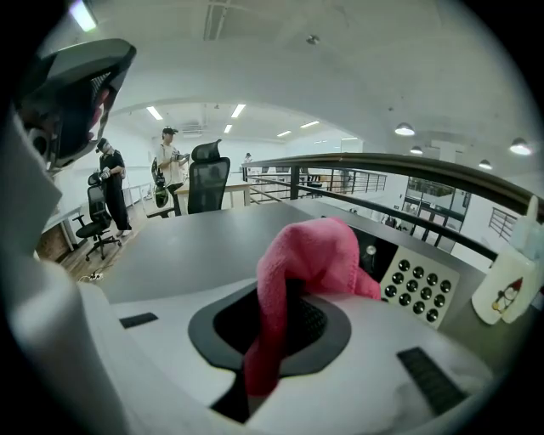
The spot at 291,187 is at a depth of 1.036 m.
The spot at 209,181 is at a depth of 0.917 m.
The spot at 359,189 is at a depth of 4.530 m.
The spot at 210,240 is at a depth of 0.306 m.
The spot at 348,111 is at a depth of 2.651 m.
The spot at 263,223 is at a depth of 0.414 m.
